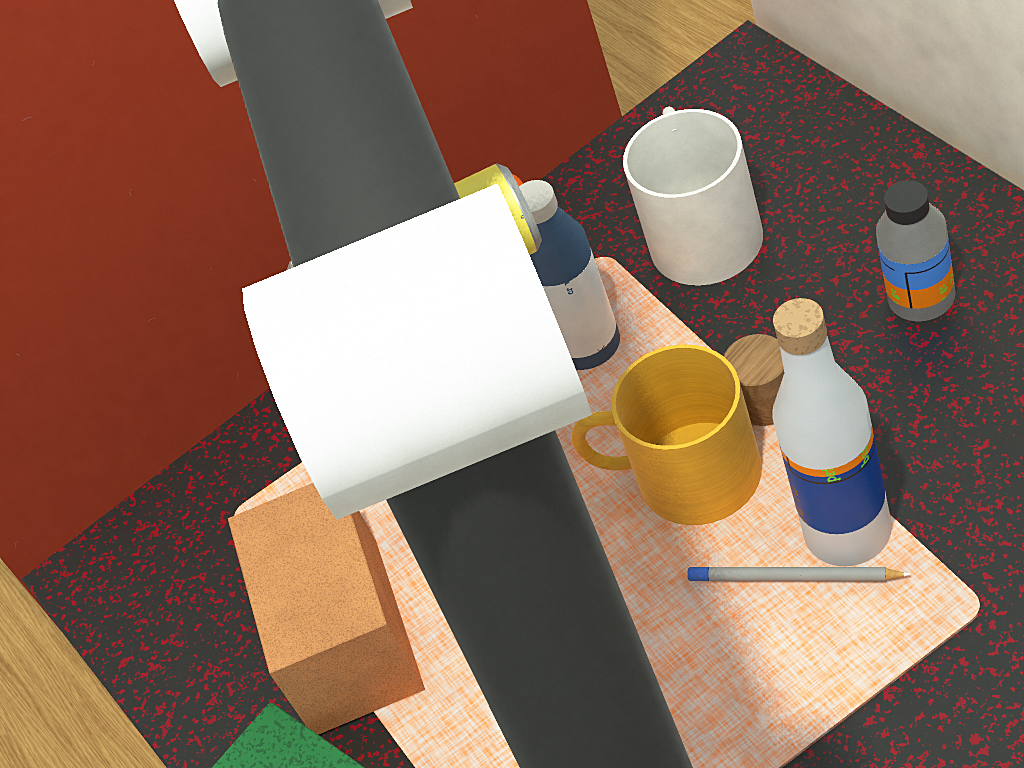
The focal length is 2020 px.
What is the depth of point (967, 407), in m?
1.420
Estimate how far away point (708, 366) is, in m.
1.402
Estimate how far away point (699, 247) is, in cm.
151.6
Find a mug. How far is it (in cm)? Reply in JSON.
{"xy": [702, 218], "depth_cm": 149.2}
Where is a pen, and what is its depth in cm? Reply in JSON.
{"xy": [793, 574], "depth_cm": 136.0}
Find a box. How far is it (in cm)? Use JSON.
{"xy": [324, 609], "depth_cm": 134.1}
